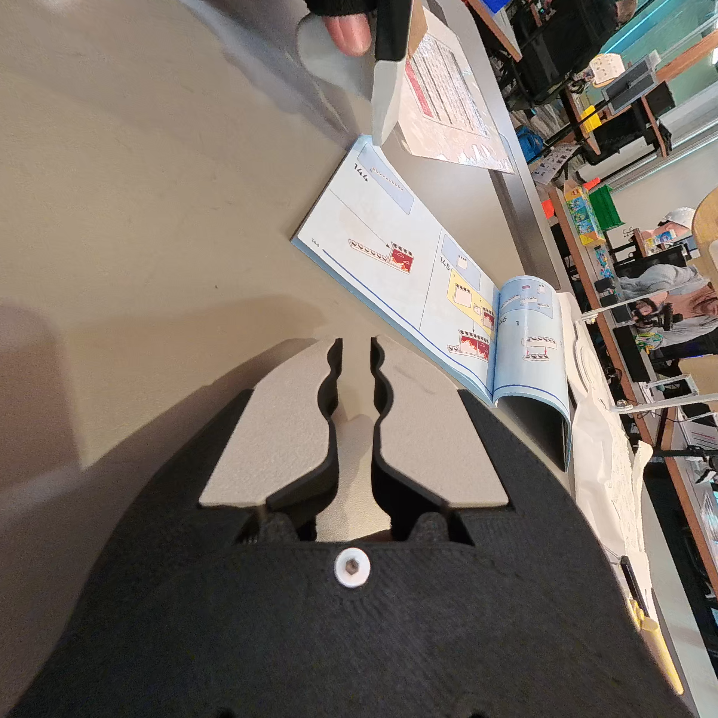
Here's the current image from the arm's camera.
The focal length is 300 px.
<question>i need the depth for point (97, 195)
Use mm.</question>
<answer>Approx. 112mm.</answer>
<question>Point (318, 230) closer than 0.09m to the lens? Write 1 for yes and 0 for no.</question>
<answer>0</answer>
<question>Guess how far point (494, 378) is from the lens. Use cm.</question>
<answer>Approx. 24.7cm.</answer>
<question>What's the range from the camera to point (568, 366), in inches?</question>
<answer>Approx. 14.9in.</answer>
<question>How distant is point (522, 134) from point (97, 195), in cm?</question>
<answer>Approx. 433.8cm.</answer>
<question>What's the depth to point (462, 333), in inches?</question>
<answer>Approx. 9.3in.</answer>
